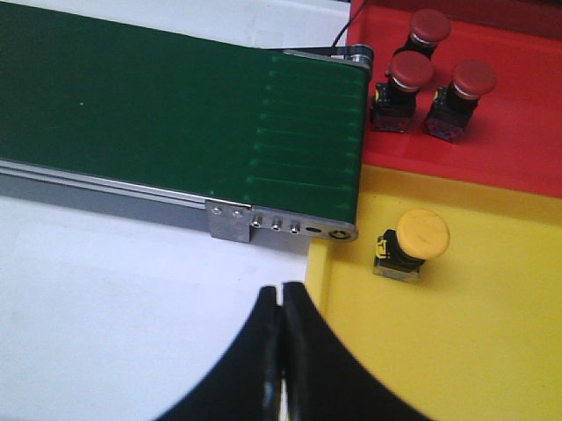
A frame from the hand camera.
The yellow tray near (492, 334) lies at a distance from the spot at (29, 239) of about 384 mm.
The metal bracket near (230, 220) lies at a distance from the spot at (352, 365) of about 262 mm.
The red tray near (510, 149) lies at a distance from the spot at (61, 312) of about 432 mm.
